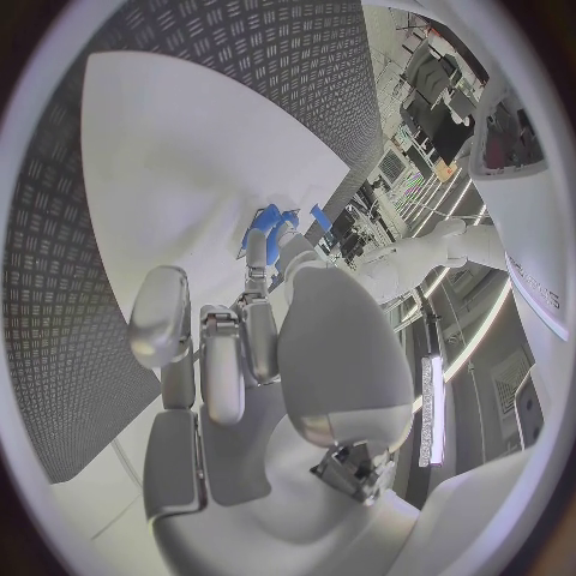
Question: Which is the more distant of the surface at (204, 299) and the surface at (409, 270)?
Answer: the surface at (409, 270)

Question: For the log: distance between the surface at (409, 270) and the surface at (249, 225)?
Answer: about 38.3 centimetres

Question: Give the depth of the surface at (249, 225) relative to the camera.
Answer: about 15.7 centimetres

